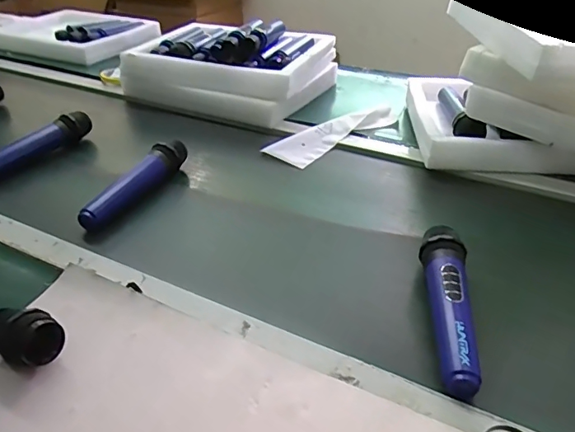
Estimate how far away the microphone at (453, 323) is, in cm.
48.1
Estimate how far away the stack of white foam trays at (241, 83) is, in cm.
100.1
